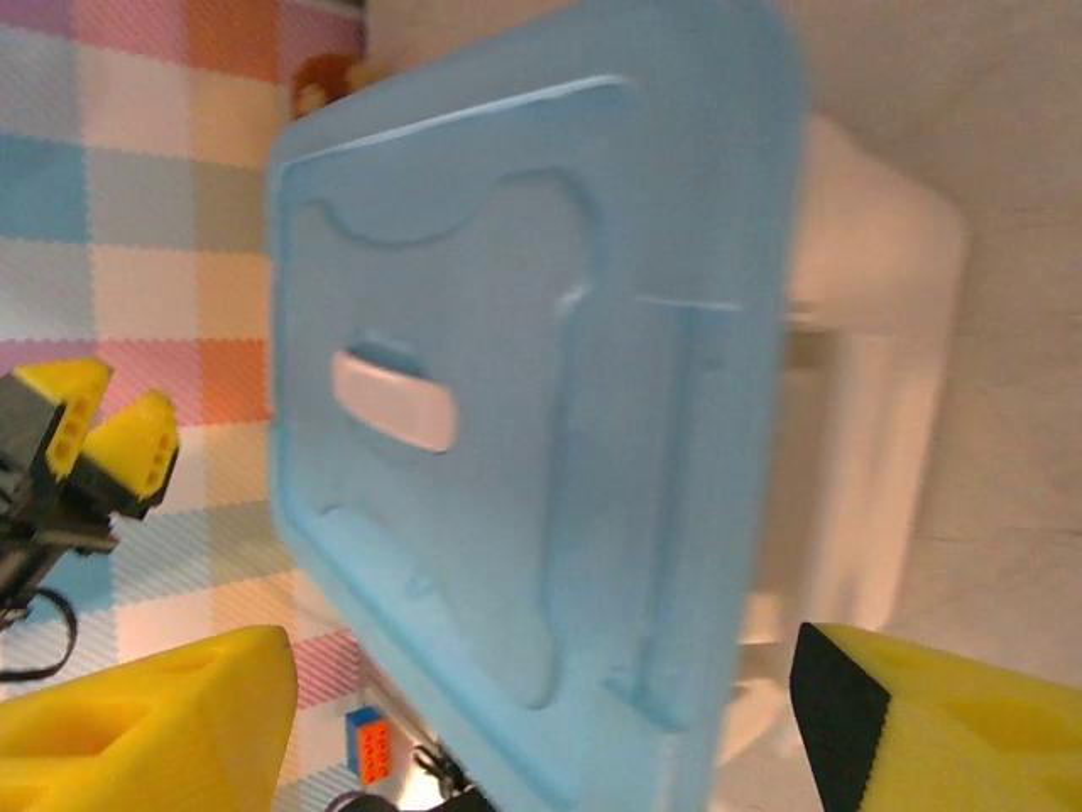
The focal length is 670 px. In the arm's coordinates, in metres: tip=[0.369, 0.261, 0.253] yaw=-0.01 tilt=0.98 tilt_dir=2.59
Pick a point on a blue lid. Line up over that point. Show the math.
Blue lid: pixel (531, 235)
Where the gripper would land: (1061, 493)
Error right in the image ≈ -0.072 m
Error up in the image ≈ 0.080 m
Image right, in the arm's axes = (cos(yaw), sin(yaw)) = (cos(-0.01), sin(-0.01)) = (1.000, -0.010)
Image up, in the arm's axes = (-sin(yaw), cos(yaw)) = (0.010, 1.000)
Move = error right × image right + error up × image up = -0.072 × (1.000, -0.010) + 0.080 × (0.010, 1.000) = (-0.071, 0.081) m
New position = tip + move = (0.369, 0.261) + (-0.071, 0.081) = (0.298, 0.342) m
Distance to move = √((-0.071)² + 0.081²) = 0.108 m
Lined up before moving (within 0.02 m)? 0.108 ≥ 0.02, so no
